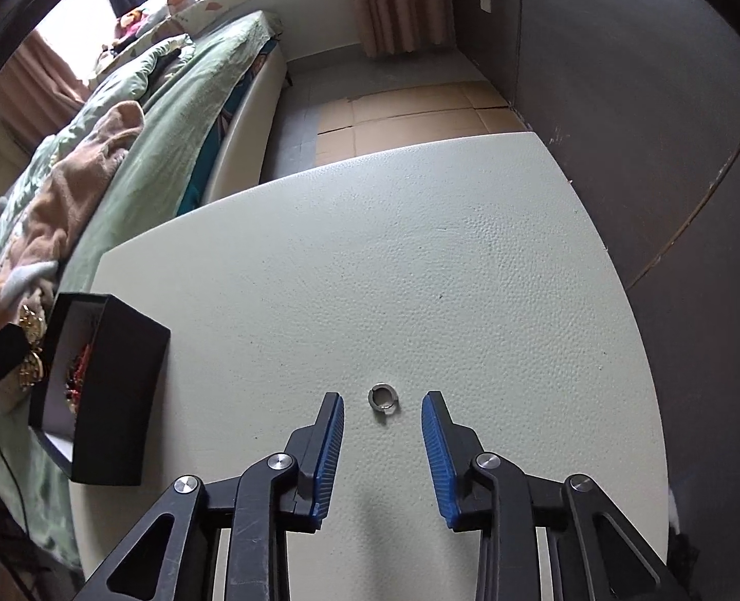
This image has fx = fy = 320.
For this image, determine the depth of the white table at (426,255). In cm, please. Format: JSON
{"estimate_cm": 16.7}
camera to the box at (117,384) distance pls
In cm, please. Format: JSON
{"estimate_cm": 13.9}
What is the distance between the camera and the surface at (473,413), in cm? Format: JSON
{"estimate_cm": 12.8}
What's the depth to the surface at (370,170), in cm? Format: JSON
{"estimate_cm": 20.4}
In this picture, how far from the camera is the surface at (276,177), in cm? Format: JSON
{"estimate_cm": 90.6}
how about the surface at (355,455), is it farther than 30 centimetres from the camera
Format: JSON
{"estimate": false}
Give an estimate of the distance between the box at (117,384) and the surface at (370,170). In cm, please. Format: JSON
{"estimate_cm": 21.2}
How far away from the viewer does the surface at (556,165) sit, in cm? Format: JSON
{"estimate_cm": 17.4}
